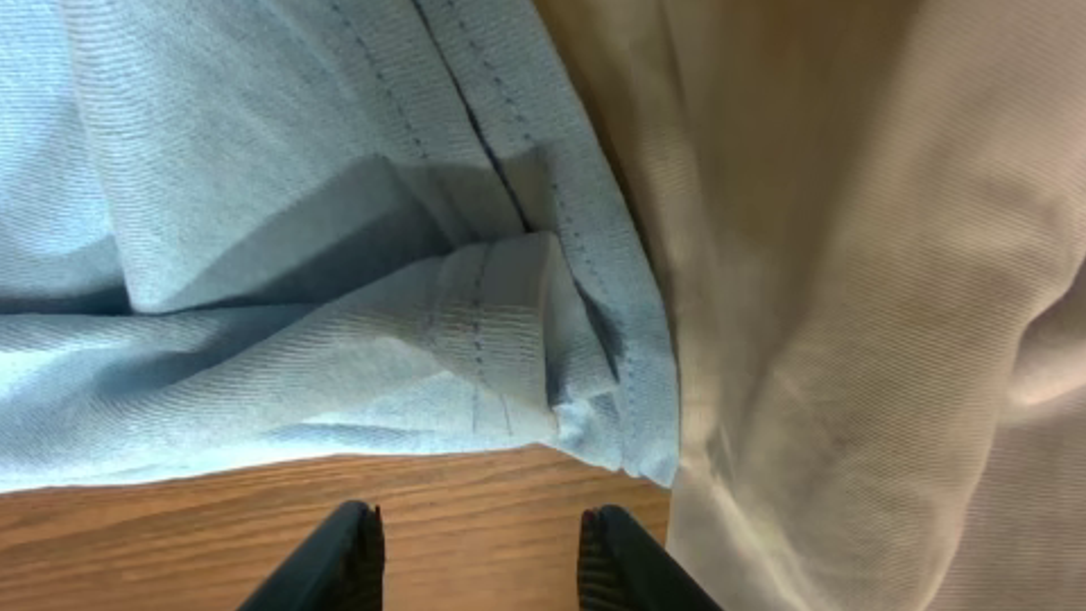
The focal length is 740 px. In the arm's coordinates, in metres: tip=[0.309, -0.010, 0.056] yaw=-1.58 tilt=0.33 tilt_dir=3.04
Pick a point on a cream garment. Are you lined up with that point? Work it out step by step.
Cream garment: at (892, 209)
Spot straight below the gripper: (482, 387)
Error right in the image ≈ 0.044 m
Error up in the image ≈ 0.042 m
Image right, in the arm's axes = (cos(yaw), sin(yaw)) = (cos(-1.58), sin(-1.58)) = (-0.009, -1.000)
Image up, in the arm's axes = (-sin(yaw), cos(yaw)) = (1.000, -0.009)
Move = error right × image right + error up × image up = 0.044 × (-0.009, -1.000) + 0.042 × (1.000, -0.009) = (0.042, -0.044) m
Target = tip + move = (0.309, -0.010) + (0.042, -0.044) = (0.351, -0.054) m
Distance to move = √(0.042² + (-0.044)²) = 0.061 m
Lined up (within 0.02 m)? 0.061 ≥ 0.02, so no
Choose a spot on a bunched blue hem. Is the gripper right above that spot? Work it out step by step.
Bunched blue hem: at (507, 322)
Spot straight below the gripper: (482, 387)
Error right in the image ≈ 0.004 m
Error up in the image ≈ 0.013 m
Image right, in the arm's axes = (cos(yaw), sin(yaw)) = (cos(-1.58), sin(-1.58)) = (-0.009, -1.000)
Image up, in the arm's axes = (-sin(yaw), cos(yaw)) = (1.000, -0.009)
Move = error right × image right + error up × image up = 0.004 × (-0.009, -1.000) + 0.013 × (1.000, -0.009) = (0.013, -0.004) m
Target = tip + move = (0.309, -0.010) + (0.013, -0.004) = (0.322, -0.014) m
Distance to move = √(0.013² + (-0.004)²) = 0.014 m
Lined up (within 0.02 m)? 0.014 < 0.02, so yes
